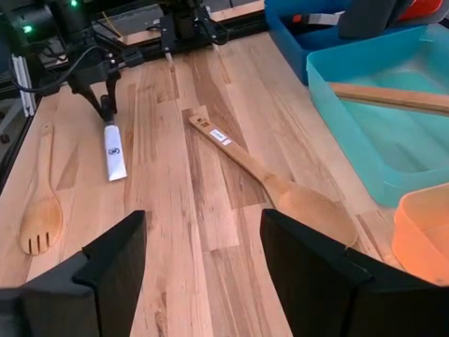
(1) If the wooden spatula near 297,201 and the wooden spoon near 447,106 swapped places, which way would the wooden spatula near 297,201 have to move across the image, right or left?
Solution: right
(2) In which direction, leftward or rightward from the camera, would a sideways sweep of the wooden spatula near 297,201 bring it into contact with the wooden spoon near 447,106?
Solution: rightward
